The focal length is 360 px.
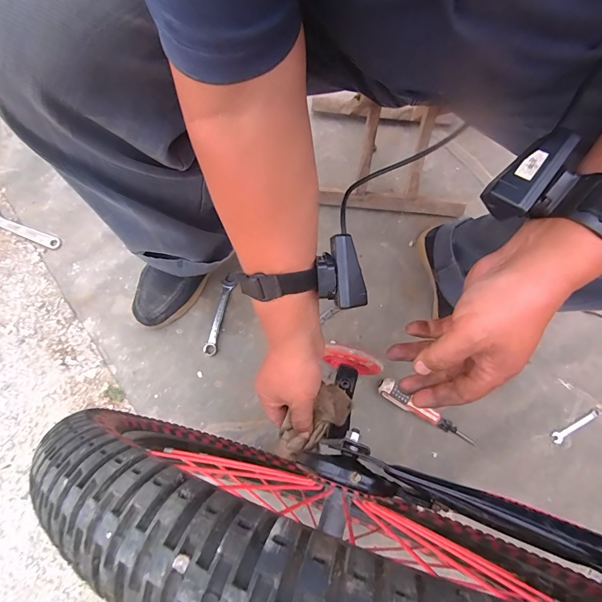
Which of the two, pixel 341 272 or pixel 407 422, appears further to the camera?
pixel 407 422

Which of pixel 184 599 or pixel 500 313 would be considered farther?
pixel 500 313

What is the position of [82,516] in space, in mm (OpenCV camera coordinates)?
(-92, 91, 151)

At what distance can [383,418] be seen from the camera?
0.624m

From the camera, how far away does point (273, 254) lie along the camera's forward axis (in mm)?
308

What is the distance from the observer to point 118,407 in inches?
24.12

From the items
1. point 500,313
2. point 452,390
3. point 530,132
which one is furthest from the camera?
point 530,132

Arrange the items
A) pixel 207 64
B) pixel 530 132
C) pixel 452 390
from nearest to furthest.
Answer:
pixel 207 64 < pixel 452 390 < pixel 530 132

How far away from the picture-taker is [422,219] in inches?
28.46

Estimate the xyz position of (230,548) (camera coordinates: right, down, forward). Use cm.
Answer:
(-2.5, 8.8, 12.8)

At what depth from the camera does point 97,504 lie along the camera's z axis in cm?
15.2

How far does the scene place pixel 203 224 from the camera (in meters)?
0.480

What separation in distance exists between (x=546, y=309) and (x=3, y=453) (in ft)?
2.538

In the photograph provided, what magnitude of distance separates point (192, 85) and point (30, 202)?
0.661 metres

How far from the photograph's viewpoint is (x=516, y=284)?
0.254 meters

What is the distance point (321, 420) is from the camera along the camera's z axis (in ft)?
1.338

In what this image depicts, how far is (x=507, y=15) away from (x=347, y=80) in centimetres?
22.2

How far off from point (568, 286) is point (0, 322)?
0.834m

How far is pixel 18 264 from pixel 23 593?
546 mm

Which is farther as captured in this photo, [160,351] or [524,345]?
[160,351]

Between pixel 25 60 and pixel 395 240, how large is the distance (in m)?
0.621

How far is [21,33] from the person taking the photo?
0.707ft

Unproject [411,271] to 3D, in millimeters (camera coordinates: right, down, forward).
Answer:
(219, -58, 711)
